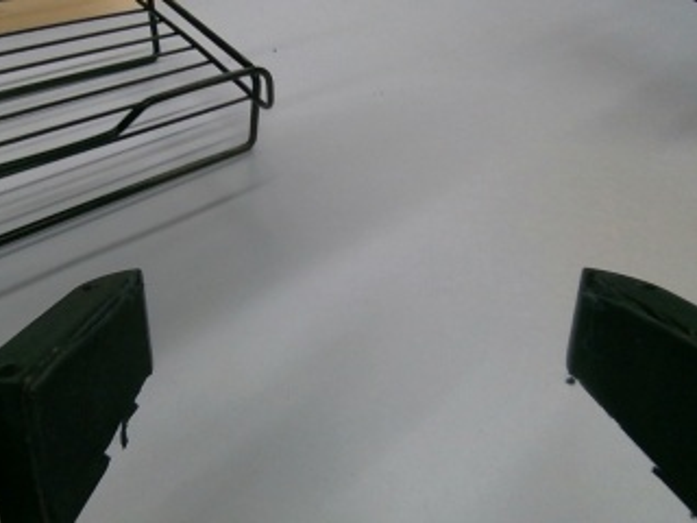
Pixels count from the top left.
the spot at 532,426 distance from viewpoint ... 0.172 m
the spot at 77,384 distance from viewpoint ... 0.063 m
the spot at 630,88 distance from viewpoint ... 0.366 m
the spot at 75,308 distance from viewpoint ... 0.070 m
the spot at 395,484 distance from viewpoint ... 0.150 m
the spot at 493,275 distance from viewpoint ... 0.216 m
